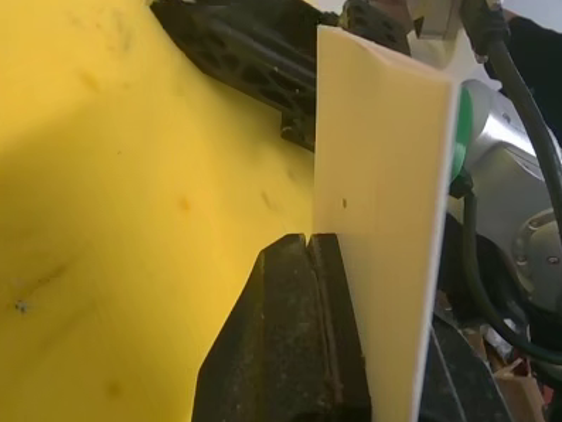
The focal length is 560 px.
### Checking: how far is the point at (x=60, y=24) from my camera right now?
16.4 cm

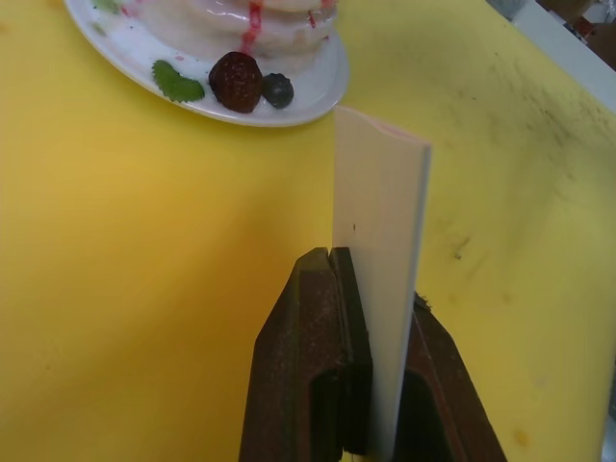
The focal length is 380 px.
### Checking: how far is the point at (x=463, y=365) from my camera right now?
6.4 cm

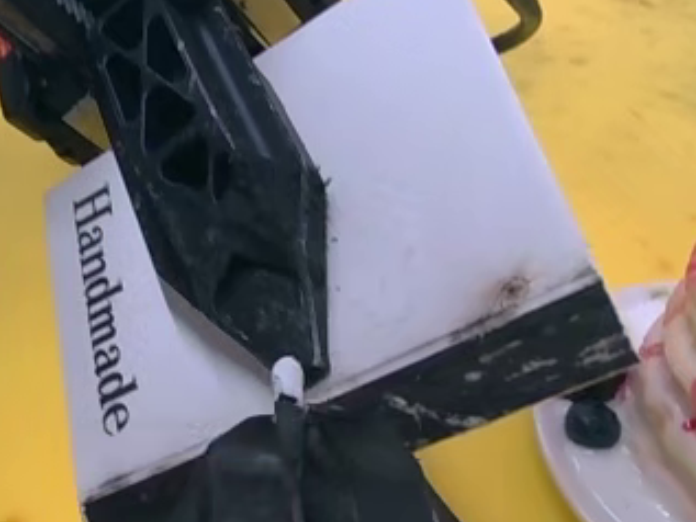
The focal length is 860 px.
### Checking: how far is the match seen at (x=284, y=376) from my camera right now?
10.5 cm

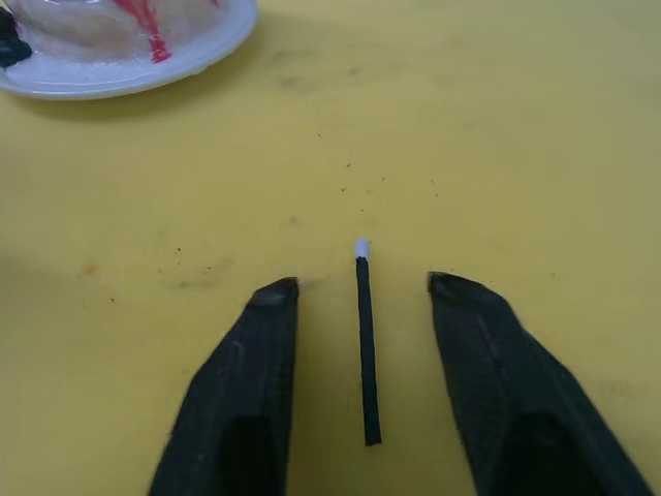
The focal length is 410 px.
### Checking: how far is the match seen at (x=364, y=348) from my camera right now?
9.5 cm

